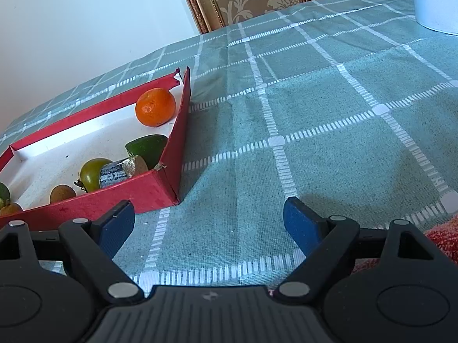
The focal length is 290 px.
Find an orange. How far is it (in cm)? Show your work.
Position in the image: (154, 110)
Edges: (137, 118), (173, 96)
Span in the image = sqrt((173 - 137)**2 + (118 - 96)**2) = 42 px
True span ~ 4.7 cm
Distance from the camera = focal length * true span / span in the image = 290 * 4.7 / 42 = 32.5 cm
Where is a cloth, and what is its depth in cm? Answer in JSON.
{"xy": [364, 113], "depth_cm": 21.0}
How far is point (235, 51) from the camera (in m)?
0.457
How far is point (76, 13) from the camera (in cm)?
82.1
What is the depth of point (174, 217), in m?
0.195
